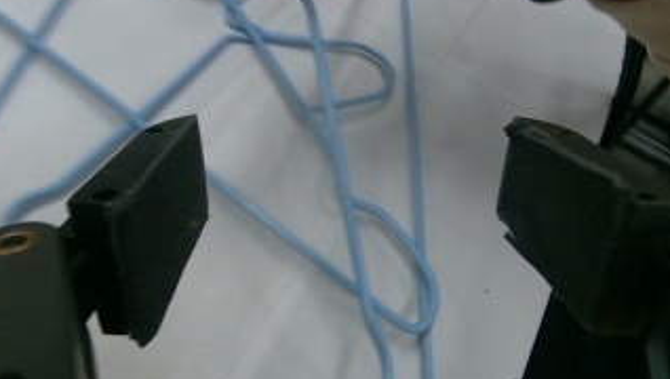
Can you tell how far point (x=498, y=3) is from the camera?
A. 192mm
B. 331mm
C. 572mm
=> B
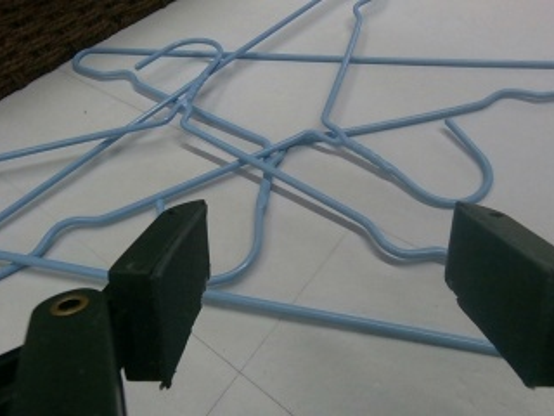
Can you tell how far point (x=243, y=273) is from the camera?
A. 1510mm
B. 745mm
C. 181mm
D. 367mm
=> C
